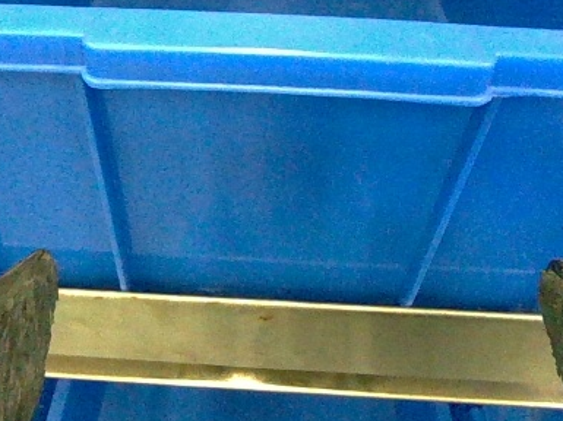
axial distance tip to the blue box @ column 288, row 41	7.9 centimeters.
